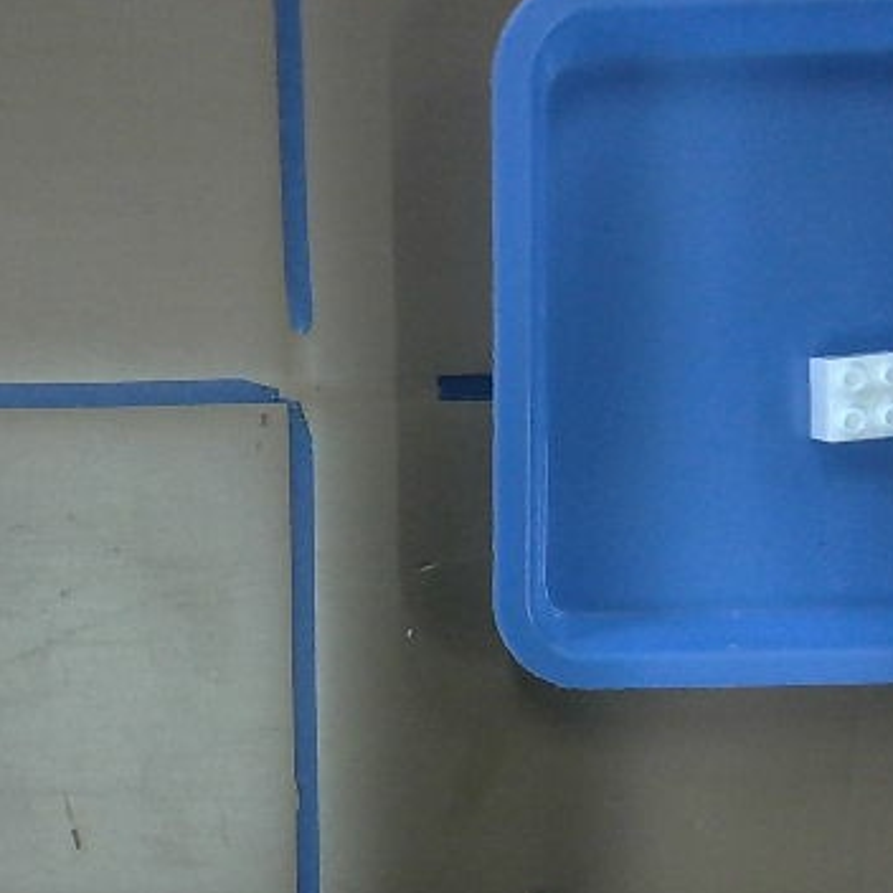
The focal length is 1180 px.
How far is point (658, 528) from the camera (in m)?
0.485
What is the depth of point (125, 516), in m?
0.488
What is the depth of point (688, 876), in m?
0.519
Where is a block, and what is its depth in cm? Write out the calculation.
Pixel: (858, 394)
Edges: (860, 356), (860, 440)
Size in pixels = 440 − 356 = 84 px
True size ≈ 3.2 cm
Depth = focal length × true size ÷ size in pixels = 1180 × 3.2 ÷ 84 = 45.0 cm
